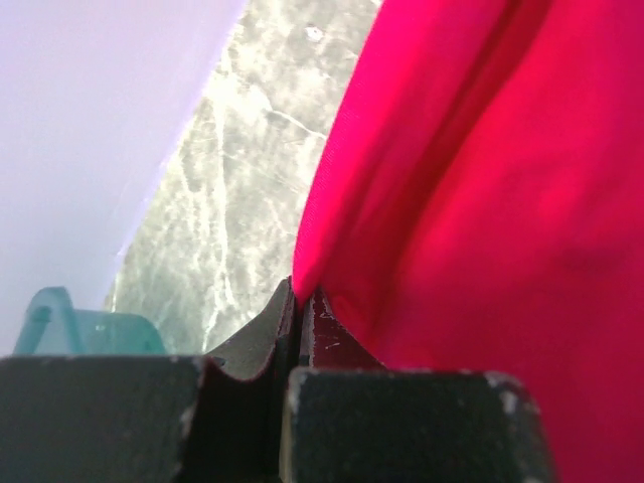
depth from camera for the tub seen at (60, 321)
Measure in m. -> Roughly 0.291 m.
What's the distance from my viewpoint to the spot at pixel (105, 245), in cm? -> Roughly 40.5 cm.
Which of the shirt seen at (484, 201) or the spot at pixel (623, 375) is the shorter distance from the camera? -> The spot at pixel (623, 375).
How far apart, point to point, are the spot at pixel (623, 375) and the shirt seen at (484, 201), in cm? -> Roughly 7.8 cm.
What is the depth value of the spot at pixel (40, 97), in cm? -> Roughly 28.1 cm.
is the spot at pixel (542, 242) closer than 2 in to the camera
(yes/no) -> No.
